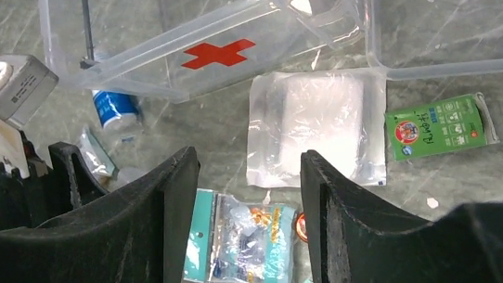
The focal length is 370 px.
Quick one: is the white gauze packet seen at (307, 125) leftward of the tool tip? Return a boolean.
False

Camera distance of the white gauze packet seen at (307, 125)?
Approx. 11.2 inches.

